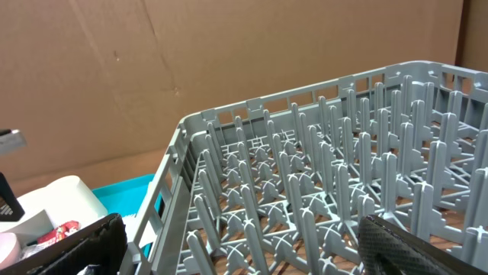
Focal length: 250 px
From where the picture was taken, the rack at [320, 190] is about 0.357 metres away.
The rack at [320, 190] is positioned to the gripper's right.
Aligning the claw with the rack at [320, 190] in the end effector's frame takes 0.112 metres right and 0.148 metres down.
